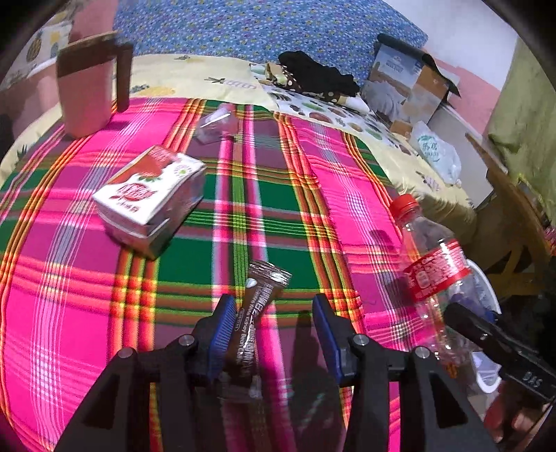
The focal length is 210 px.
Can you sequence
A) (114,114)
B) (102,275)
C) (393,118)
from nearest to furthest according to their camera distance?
(102,275) < (114,114) < (393,118)

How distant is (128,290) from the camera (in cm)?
10.7

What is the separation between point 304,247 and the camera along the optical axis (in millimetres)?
169

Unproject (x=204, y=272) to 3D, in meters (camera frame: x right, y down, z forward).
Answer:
(-0.046, 0.019, 0.132)

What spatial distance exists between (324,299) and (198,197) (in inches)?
4.61

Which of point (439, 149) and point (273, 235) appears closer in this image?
point (273, 235)

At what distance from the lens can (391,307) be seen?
162 mm

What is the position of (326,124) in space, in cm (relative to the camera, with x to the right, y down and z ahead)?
(15.5, -36.8, 57.7)

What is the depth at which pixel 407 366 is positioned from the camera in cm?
6.2

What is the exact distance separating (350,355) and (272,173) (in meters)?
0.184

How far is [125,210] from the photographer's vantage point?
0.317ft

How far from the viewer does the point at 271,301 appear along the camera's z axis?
0.134 m

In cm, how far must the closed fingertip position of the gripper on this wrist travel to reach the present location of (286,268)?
2.9

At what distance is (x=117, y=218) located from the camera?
98 mm

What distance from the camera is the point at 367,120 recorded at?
885 mm

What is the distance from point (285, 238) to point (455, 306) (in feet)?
0.464

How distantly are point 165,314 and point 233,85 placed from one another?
0.783 m

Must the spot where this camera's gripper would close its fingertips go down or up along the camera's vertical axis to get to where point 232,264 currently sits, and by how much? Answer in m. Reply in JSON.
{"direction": "up", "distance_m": 0.021}

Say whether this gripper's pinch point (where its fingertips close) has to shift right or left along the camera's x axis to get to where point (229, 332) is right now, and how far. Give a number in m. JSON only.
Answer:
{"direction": "left", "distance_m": 0.023}

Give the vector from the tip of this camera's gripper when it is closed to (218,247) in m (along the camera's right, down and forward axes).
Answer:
(-0.040, -0.032, 0.014)

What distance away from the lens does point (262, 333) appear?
0.399ft

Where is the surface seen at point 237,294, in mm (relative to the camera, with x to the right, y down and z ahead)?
(-24, 32, 130)

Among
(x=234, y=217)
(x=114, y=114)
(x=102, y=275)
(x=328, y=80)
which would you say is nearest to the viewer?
(x=102, y=275)

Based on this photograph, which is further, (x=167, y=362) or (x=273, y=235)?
(x=273, y=235)

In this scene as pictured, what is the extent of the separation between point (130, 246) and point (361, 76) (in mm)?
1557

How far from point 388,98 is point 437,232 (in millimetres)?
1235
